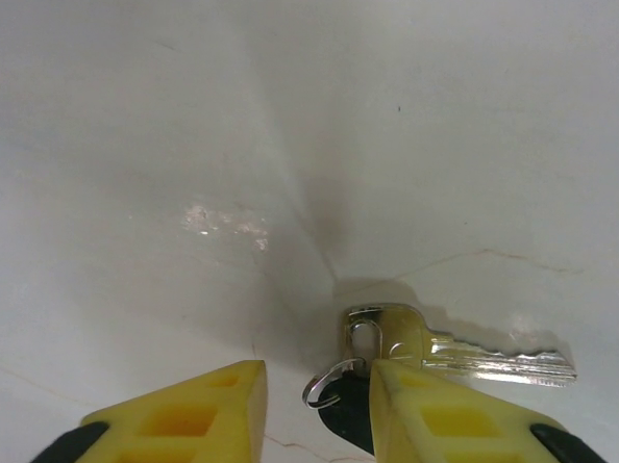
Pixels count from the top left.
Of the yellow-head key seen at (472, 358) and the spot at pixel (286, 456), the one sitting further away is the spot at pixel (286, 456).
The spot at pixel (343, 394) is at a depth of eleven centimetres.
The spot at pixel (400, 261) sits nine centimetres from the camera.
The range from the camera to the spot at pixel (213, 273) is eleven centimetres.
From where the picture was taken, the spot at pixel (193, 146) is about ten centimetres away.
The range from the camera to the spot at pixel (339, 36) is eight centimetres.
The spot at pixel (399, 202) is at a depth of nine centimetres.
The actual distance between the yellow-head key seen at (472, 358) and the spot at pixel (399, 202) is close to four centimetres.
